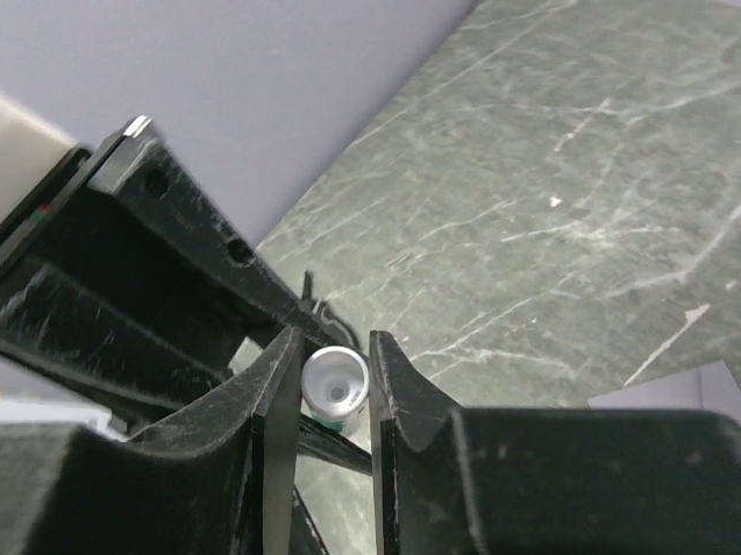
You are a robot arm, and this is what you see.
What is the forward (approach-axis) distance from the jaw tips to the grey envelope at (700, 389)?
around 112 mm

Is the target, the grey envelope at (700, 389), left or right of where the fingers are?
right

